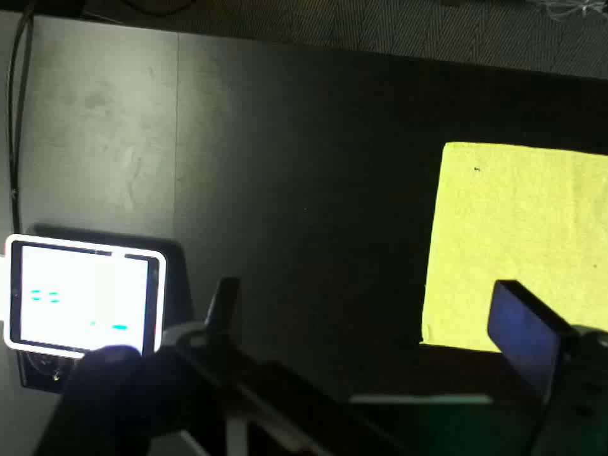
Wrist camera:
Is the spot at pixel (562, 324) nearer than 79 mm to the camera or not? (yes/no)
No
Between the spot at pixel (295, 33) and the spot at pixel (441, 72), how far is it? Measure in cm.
90.5
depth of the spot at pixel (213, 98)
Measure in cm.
65.5
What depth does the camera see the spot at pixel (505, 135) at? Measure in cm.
62.6
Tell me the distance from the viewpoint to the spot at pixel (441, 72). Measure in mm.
607
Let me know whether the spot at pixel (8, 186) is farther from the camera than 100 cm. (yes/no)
No
